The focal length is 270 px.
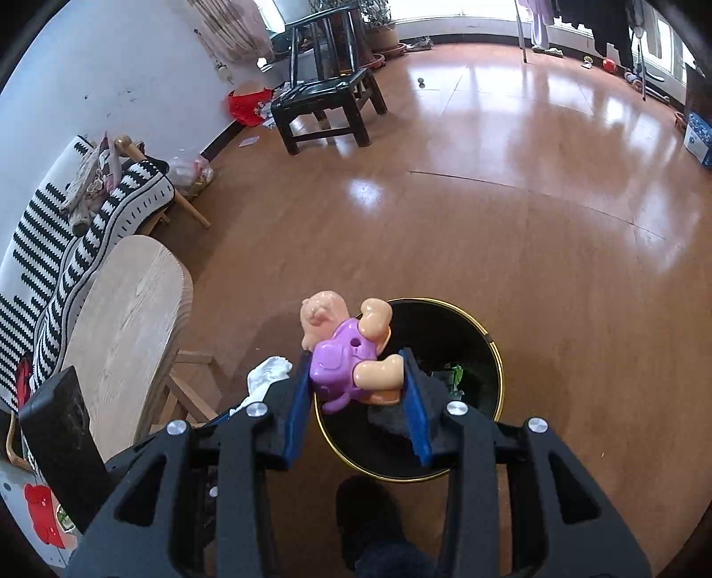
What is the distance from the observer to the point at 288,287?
0.800 m

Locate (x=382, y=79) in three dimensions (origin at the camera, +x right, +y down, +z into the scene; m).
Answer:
(0.178, -1.451, 1.450)

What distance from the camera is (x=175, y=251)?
3.877 feet

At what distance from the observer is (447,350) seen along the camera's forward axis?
472mm

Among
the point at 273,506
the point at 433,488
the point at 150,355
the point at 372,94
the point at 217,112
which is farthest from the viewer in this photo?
the point at 217,112

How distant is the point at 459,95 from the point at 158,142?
1.860 meters

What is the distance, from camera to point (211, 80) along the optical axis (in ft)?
4.451

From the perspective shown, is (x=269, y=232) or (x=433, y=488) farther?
(x=269, y=232)

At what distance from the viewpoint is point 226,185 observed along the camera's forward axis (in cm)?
131.2

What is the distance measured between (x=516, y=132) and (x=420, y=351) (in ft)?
3.256

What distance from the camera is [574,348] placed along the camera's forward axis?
46.8 cm

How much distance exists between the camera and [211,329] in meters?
0.833

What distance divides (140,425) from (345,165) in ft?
3.485

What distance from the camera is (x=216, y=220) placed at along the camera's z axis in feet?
3.792

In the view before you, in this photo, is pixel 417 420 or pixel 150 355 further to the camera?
pixel 150 355

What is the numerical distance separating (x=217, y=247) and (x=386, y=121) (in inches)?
37.92

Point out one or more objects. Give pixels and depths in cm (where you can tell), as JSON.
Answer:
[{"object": "purple dress", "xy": [343, 351], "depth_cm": 11.4}, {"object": "striped sofa", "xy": [54, 231]}]

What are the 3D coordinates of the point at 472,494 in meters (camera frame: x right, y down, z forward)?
(0.026, 0.045, 0.044)
